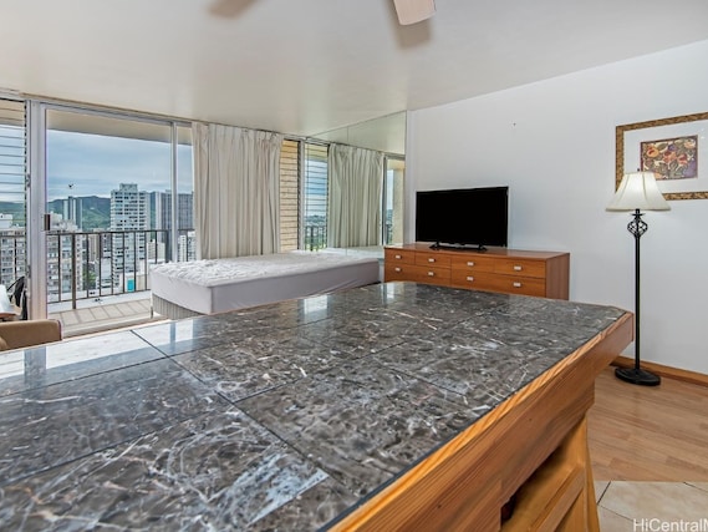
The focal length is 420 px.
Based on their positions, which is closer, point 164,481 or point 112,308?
point 164,481

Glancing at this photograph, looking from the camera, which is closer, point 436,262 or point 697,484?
point 697,484

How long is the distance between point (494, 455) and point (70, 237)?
18.6ft

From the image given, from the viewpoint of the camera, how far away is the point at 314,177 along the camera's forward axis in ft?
19.7

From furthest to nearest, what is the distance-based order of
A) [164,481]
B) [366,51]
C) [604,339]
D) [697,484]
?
[366,51], [697,484], [604,339], [164,481]

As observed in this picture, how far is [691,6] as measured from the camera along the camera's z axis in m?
2.43

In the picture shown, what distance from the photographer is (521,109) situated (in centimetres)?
380

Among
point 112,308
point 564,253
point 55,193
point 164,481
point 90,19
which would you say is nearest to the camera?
point 164,481

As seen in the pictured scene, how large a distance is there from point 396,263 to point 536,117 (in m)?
1.81

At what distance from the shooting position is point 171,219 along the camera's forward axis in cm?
490

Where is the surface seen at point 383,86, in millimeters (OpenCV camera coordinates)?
(263, -1613, 3756)

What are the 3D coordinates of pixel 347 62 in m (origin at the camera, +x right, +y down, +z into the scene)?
(-0.05, -1.55, 3.17)

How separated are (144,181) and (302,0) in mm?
3482

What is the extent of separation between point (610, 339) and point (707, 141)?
101 inches

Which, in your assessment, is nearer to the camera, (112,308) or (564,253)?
(564,253)

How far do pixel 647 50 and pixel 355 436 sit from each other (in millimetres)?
3638

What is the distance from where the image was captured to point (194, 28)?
2.56 metres

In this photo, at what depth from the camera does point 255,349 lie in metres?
1.11

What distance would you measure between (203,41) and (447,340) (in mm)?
2653

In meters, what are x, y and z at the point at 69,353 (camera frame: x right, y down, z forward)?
(-0.75, 0.23, 1.06)

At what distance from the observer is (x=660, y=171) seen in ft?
10.3

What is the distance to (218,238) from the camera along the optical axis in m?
5.10

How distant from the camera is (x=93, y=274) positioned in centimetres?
533
